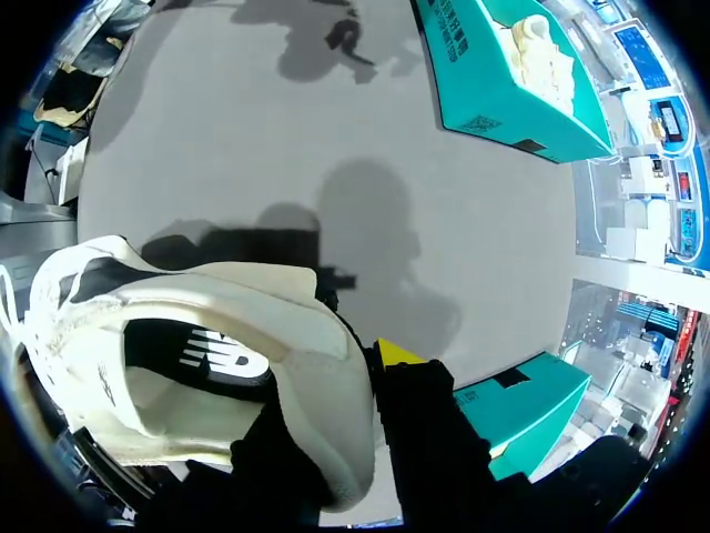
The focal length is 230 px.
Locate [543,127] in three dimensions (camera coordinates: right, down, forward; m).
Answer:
(0.228, -0.161, 0.193)

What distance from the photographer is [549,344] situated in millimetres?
363

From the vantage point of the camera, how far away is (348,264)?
0.875 feet

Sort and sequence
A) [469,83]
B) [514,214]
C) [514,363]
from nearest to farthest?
[469,83]
[514,214]
[514,363]

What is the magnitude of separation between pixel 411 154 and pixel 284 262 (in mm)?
197

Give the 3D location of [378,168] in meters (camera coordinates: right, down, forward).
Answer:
(0.022, -0.102, 0.261)

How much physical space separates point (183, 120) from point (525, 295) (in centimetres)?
58.2

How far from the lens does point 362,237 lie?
10.48 inches

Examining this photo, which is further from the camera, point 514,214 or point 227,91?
point 514,214

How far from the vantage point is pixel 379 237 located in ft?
0.885

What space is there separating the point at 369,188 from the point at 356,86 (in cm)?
14.0

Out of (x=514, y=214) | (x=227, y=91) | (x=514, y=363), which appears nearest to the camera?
(x=227, y=91)

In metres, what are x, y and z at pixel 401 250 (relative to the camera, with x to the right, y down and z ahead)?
(0.048, -0.007, 0.276)

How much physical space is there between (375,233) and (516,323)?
0.295 m

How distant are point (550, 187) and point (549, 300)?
0.217m

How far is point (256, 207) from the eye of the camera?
0.791ft

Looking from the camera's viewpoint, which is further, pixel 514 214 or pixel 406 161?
pixel 514 214

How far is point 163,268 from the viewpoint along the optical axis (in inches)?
8.81

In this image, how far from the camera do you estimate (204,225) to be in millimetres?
231

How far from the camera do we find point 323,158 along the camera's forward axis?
0.248 m

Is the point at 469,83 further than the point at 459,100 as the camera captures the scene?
No

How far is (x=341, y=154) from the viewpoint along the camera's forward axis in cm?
25.1

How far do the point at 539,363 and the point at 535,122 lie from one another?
1.380 feet
